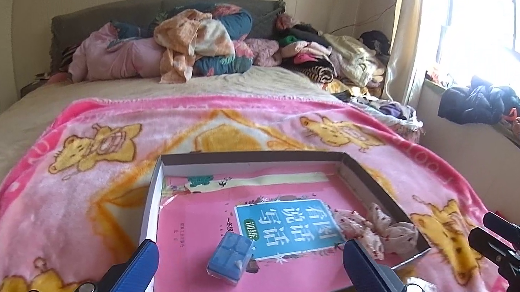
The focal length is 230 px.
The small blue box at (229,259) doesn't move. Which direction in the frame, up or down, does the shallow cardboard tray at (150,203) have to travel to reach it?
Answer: down
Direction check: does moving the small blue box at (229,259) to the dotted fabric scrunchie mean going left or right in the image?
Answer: right
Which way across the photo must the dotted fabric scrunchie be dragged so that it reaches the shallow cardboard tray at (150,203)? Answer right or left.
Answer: left
